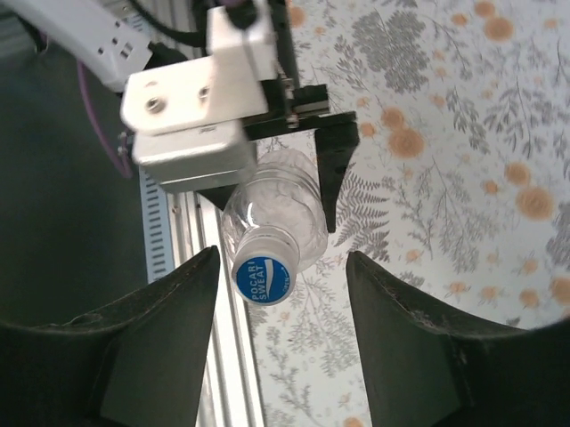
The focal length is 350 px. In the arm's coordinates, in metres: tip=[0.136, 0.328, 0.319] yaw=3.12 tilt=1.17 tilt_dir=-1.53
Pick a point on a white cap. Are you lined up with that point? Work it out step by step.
White cap: pixel (264, 271)
Spot straight below the gripper: (285, 260)
Offset right in the image ≈ -0.010 m
Offset up in the image ≈ -0.005 m
Image right, in the arm's axes = (cos(yaw), sin(yaw)) = (cos(3.12), sin(3.12)) = (-1.000, 0.022)
Image up, in the arm's axes = (-sin(yaw), cos(yaw)) = (-0.022, -1.000)
Move = offset right × image right + offset up × image up = -0.010 × (-1.000, 0.022) + (-0.005) × (-0.022, -1.000) = (0.010, 0.005) m
Goal = tip + move = (0.136, 0.328) + (0.010, 0.005) = (0.146, 0.333) m
Length of the move = √(0.010² + 0.005²) = 0.011 m
Lined up (within 0.02 m)? 0.011 < 0.02, so yes
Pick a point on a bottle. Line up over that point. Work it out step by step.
Bottle: pixel (273, 222)
Spot straight below the gripper: (285, 260)
Offset right in the image ≈ -0.011 m
Offset up in the image ≈ 0.024 m
Image right, in the arm's axes = (cos(yaw), sin(yaw)) = (cos(3.12), sin(3.12)) = (-1.000, 0.022)
Image up, in the arm's axes = (-sin(yaw), cos(yaw)) = (-0.022, -1.000)
Move = offset right × image right + offset up × image up = -0.011 × (-1.000, 0.022) + 0.024 × (-0.022, -1.000) = (0.010, -0.024) m
Goal = tip + move = (0.136, 0.328) + (0.010, -0.024) = (0.146, 0.304) m
Length of the move = √(0.010² + (-0.024)²) = 0.026 m
Lined up already (within 0.02 m)? 0.026 ≥ 0.02, so no
